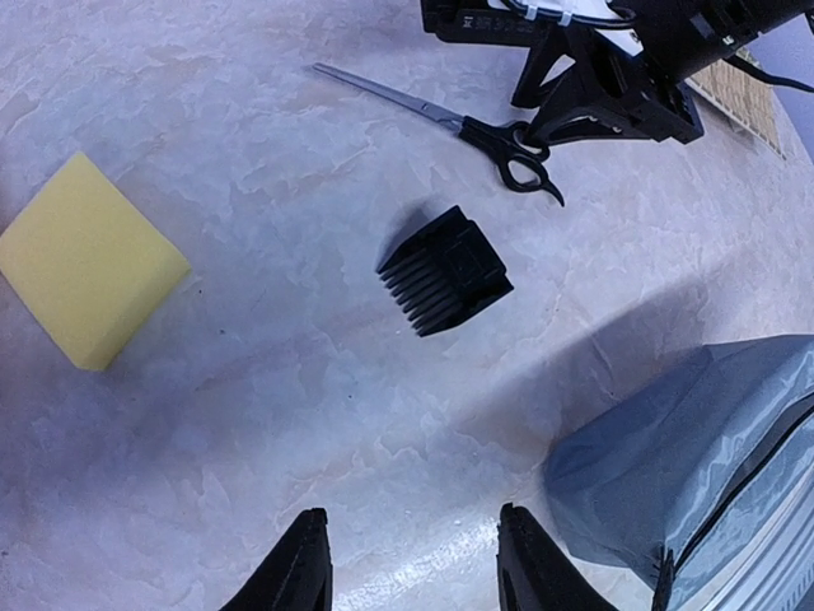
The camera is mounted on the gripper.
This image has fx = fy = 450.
Operator: Does moving the yellow sponge a short way to the left in the image take it farther from the scissors?
Robot: yes
Operator: Imagine a barrier running down the left edge of the frame. Which would be nearer to it sideways, the scissors or the yellow sponge?
Robot: the yellow sponge
Operator: If the two were slid sideways, each keeping its distance from the camera, until they overlapped in the picture, which of the scissors or the yellow sponge would be on top?
Robot: the yellow sponge
Operator: Reading the picture as a north-up map, is the long black comb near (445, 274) further south than the scissors?
Robot: yes
